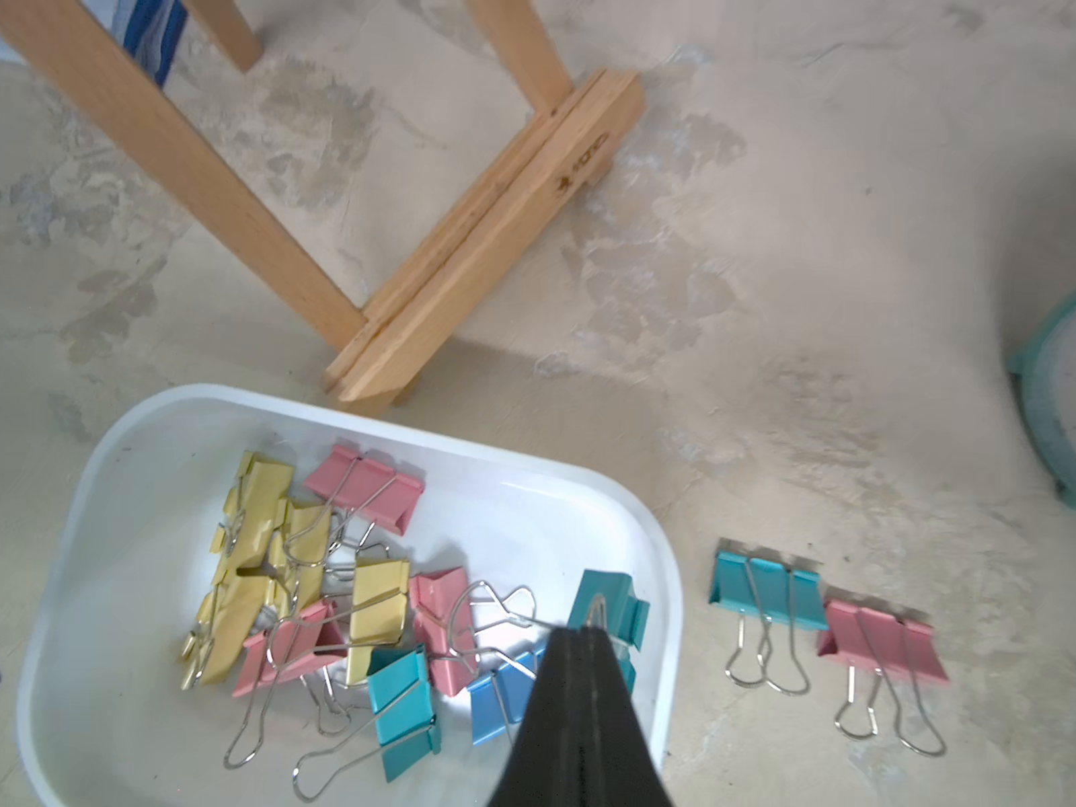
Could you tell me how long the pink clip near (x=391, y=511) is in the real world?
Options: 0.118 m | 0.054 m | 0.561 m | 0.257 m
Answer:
0.054 m
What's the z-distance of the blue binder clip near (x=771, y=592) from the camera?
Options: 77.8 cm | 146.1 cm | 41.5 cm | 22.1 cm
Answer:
22.1 cm
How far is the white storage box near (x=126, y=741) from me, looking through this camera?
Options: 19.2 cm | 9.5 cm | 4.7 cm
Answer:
19.2 cm
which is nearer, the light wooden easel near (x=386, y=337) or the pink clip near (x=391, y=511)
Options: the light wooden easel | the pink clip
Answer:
the light wooden easel
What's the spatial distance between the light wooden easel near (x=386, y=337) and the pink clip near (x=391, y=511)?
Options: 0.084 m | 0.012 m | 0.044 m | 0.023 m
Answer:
0.084 m
